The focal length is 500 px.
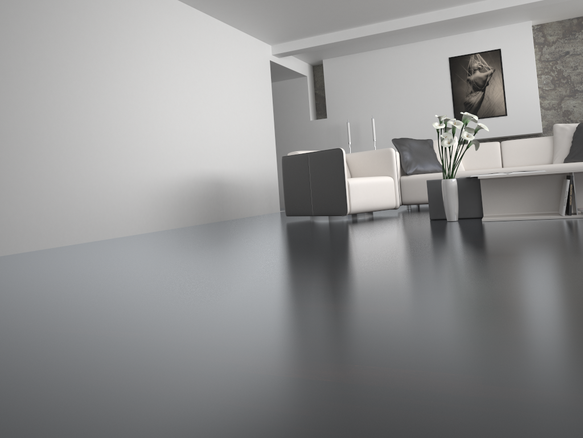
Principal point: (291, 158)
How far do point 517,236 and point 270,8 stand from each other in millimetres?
4348

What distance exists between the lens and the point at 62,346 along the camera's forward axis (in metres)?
1.14

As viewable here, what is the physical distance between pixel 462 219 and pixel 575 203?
76 centimetres

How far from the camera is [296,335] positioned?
43.2 inches

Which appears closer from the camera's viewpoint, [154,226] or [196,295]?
[196,295]

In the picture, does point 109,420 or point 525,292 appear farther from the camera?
point 525,292

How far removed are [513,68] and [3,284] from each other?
711 centimetres

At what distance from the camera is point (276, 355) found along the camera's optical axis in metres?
0.97

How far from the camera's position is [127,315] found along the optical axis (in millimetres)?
1402

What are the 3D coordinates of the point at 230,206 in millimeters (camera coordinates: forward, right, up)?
(6173, -747, -590)

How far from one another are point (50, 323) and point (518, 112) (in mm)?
7222

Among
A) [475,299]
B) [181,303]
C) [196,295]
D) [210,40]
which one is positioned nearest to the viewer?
[475,299]

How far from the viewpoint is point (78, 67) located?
4.24 m

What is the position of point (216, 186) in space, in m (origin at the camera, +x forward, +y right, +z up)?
(5.93, -0.89, -0.33)

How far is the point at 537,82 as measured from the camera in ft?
23.6

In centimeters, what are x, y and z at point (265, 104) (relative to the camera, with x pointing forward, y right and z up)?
(723, -38, 78)

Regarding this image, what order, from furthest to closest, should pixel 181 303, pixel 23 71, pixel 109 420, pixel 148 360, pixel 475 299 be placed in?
pixel 23 71
pixel 181 303
pixel 475 299
pixel 148 360
pixel 109 420

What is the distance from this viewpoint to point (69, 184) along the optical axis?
4.05m

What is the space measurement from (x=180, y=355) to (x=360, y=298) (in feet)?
1.89

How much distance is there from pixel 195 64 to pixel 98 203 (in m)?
2.15

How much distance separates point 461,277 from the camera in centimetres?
160

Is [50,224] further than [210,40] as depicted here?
No

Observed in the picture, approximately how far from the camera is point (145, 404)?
0.79 m
